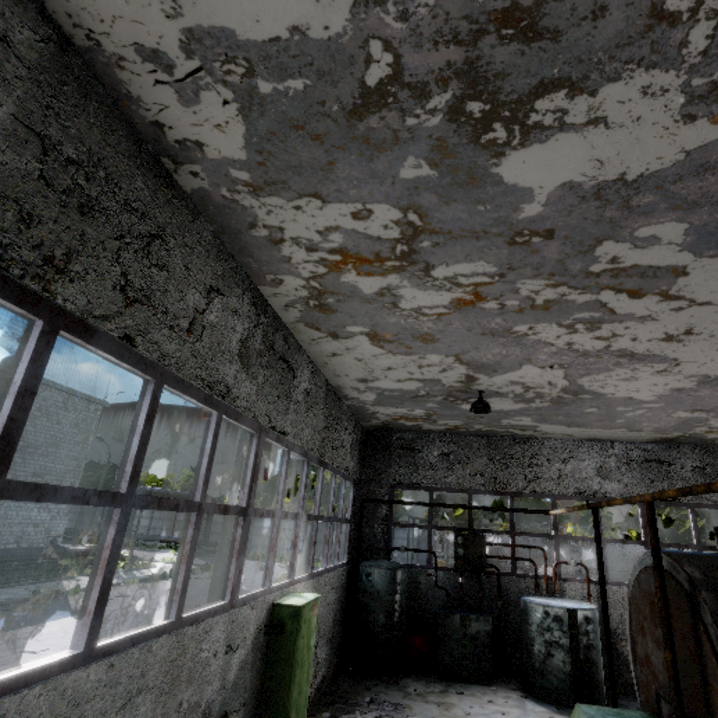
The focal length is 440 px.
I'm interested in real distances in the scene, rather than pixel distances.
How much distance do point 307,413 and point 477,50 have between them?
23.6 feet

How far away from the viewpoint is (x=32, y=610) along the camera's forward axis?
17578mm

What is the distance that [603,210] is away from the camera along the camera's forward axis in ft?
14.2

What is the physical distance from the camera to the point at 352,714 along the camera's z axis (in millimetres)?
9495

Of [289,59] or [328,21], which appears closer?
[328,21]

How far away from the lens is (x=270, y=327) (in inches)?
279

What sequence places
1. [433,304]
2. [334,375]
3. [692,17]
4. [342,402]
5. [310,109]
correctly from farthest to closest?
[342,402]
[334,375]
[433,304]
[310,109]
[692,17]

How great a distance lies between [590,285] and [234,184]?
453 cm

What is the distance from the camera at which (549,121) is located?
3463 mm

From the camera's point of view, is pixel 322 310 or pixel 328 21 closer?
pixel 328 21

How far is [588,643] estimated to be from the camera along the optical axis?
11.1 meters

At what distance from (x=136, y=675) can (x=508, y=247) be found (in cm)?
571

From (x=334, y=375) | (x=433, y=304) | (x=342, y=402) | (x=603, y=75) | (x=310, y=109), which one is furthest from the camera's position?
(x=342, y=402)

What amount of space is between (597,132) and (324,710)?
38.2 ft

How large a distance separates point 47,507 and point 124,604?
53.3 ft

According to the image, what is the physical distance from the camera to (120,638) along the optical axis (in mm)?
4085

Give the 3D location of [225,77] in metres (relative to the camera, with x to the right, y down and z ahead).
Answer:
(-1.01, -2.17, 3.42)

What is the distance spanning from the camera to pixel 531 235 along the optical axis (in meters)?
4.83

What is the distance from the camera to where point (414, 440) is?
50.8 ft

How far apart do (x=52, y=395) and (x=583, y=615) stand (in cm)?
3363

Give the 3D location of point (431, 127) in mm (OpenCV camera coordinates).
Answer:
(612, -1939, 3639)

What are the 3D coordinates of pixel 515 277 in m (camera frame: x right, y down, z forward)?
(2.05, -1.07, 5.65)
